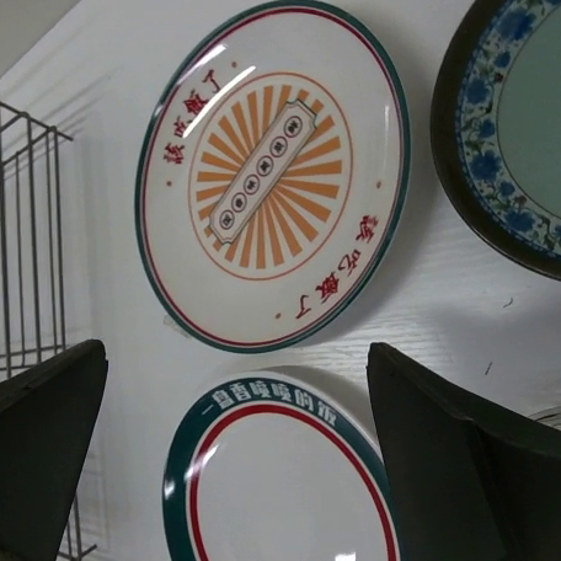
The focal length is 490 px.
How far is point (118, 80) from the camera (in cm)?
39.7
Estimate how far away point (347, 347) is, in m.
0.258
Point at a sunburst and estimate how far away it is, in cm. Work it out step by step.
Pixel: (273, 172)
Endpoints: (270, 84), (270, 270)
Size in pixels = 270 - 84 = 186 px
Actual size ≈ 11.4 cm
Distance = focal length * actual size / size in pixels = 490 * 11.4 / 186 = 30.0 cm
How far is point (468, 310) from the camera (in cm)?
22.0
